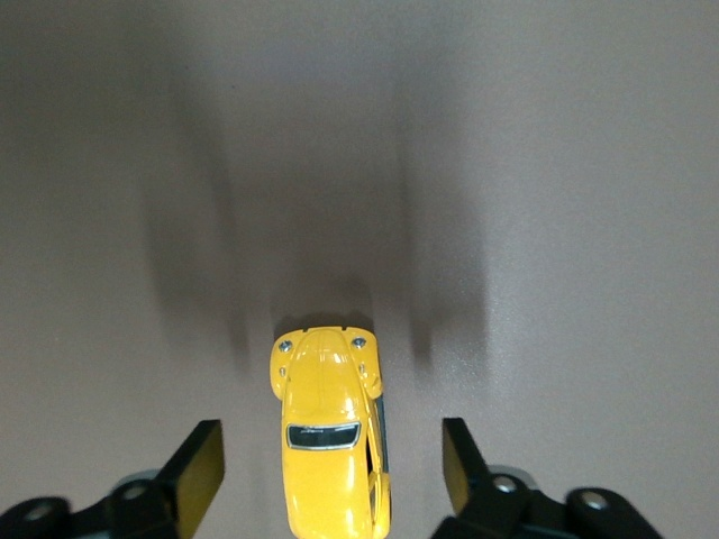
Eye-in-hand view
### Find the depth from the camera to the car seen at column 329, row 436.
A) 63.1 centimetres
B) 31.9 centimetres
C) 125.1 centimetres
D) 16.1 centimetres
D

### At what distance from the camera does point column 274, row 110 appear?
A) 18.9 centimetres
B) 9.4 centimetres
A

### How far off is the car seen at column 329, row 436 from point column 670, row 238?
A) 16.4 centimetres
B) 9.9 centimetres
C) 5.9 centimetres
A

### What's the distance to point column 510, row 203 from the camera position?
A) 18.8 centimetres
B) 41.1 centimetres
A

